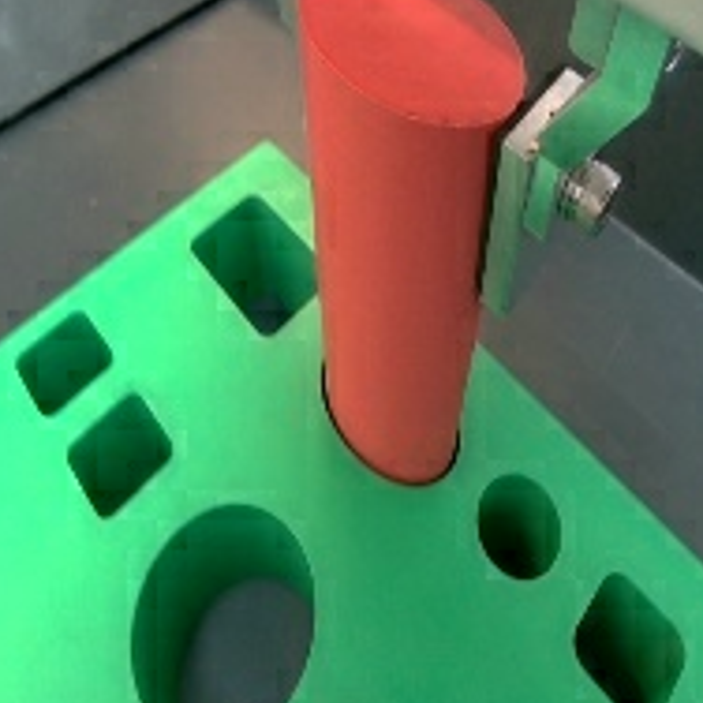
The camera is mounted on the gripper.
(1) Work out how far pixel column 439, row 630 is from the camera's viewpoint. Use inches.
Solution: 6.7
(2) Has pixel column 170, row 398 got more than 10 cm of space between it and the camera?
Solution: Yes.
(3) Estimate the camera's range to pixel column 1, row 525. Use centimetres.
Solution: 18.8
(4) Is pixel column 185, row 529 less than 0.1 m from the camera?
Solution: No.
